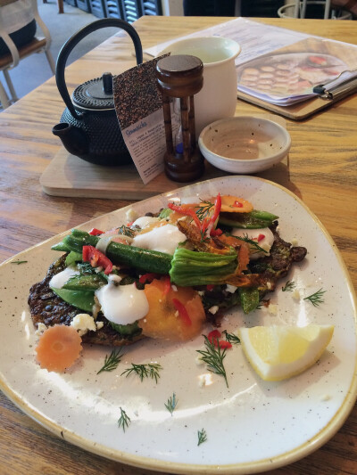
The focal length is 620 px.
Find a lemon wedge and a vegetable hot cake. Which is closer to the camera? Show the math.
Lemon wedge: pixel (284, 348), depth ≈ 42.3 cm
Vegetable hot cake: pixel (162, 272), depth ≈ 47.4 cm
Compare the depths: 42.3 < 47.4
Closer: lemon wedge
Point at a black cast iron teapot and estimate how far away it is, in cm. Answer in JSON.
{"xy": [93, 107], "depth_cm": 57.6}
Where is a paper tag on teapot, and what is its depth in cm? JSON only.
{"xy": [142, 118], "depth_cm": 58.7}
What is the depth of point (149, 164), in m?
0.606
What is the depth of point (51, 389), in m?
0.437
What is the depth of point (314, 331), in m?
0.427
